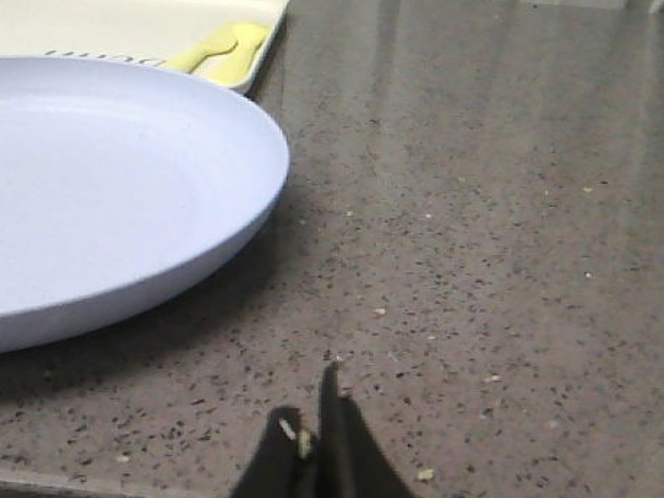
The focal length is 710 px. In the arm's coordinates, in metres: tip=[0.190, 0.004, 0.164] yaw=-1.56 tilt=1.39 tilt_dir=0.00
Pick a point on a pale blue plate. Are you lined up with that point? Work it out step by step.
Pale blue plate: pixel (33, 194)
Spot straight below the gripper: below the image
Gap right in the image ~ -0.115 m
Gap up in the image ~ 0.190 m
Image right, in the arm's axes = (cos(yaw), sin(yaw)) = (cos(-1.56), sin(-1.56)) = (0.011, -1.000)
Image up, in the arm's axes = (-sin(yaw), cos(yaw)) = (1.000, 0.011)
Move = gap right * image right + gap up * image up = -0.115 * (0.011, -1.000) + 0.190 * (1.000, 0.011) = (0.189, 0.117) m
Goal = tip + move = (0.190, 0.004) + (0.189, 0.117) = (0.379, 0.121) m
Distance to move = sqrt(0.189**2 + 0.117**2) = 0.222 m
Lined up (within 0.02 m)? 0.222 >= 0.02, so no
